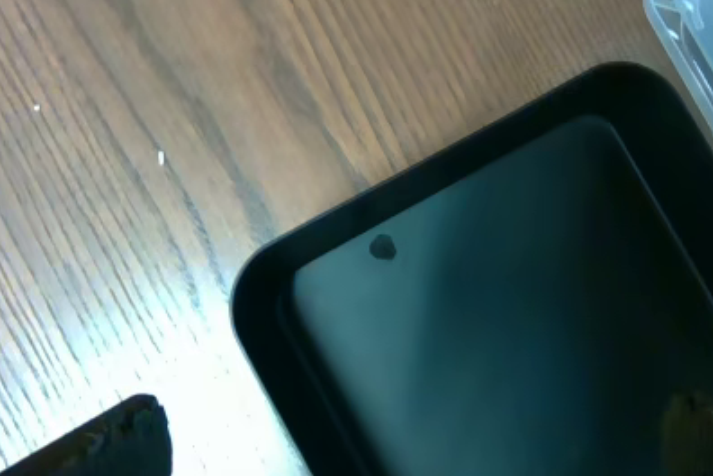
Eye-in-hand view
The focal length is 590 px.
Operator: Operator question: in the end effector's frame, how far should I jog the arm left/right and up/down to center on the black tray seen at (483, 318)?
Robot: 31 millimeters to the right, 78 millimeters down.
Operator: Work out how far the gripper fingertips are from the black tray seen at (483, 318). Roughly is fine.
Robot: 161 millimeters.
